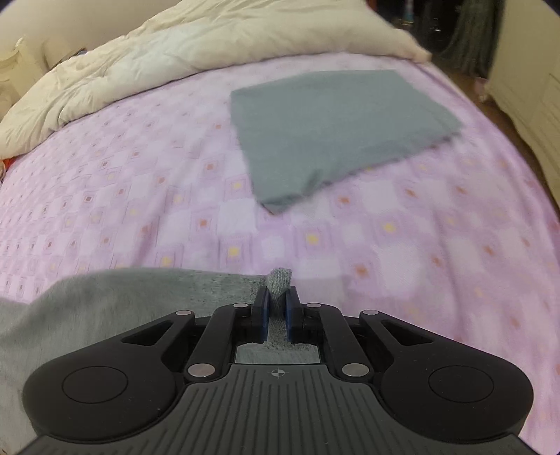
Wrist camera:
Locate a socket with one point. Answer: Not in view
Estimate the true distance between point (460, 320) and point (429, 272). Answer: Roughly 2.2in
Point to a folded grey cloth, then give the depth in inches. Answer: (336, 133), 12.6in
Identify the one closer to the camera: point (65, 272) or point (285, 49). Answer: Point (65, 272)
